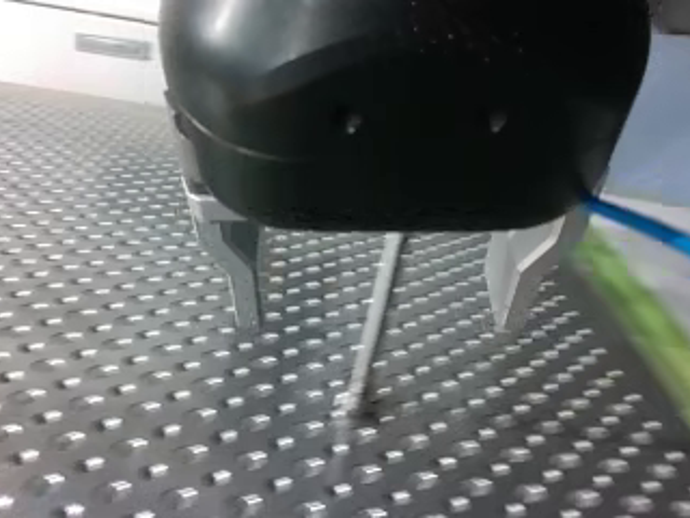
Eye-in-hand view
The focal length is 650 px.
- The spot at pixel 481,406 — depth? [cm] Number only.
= 27.5
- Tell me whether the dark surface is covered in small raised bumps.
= Yes, the dark surface is covered in small raised bumps.
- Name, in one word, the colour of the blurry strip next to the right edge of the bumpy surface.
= Green
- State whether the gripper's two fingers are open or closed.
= The gripper's fingers are open, with a gap between them.
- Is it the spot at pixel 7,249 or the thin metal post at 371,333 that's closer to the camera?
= thin metal post at 371,333
